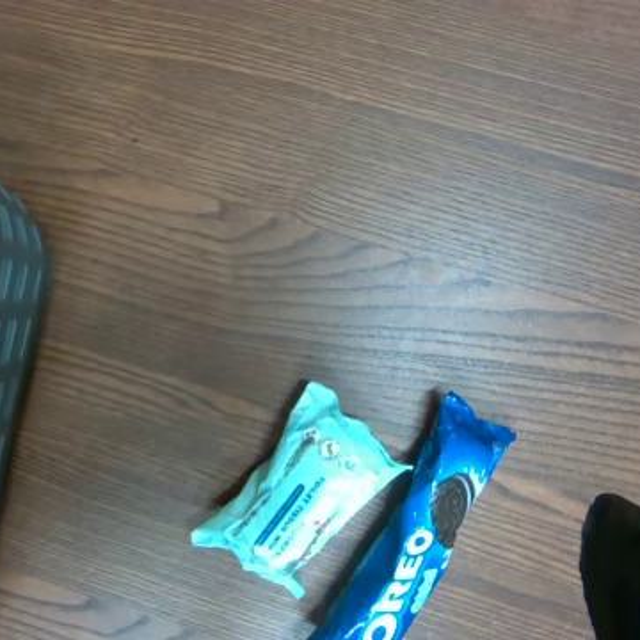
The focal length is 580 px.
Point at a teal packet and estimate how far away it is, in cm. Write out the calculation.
Location: (329, 468)
Endpoints: (246, 569), (361, 422)
Apparent size = sqrt((361 - 246)^2 + (569 - 422)^2) = 187 px
True size ≈ 11.7 cm
Depth = focal length * true size / apparent size = 580 * 11.7 / 187 = 36.3 cm
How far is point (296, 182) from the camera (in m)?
0.390
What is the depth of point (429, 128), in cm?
38.6
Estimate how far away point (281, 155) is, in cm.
39.0
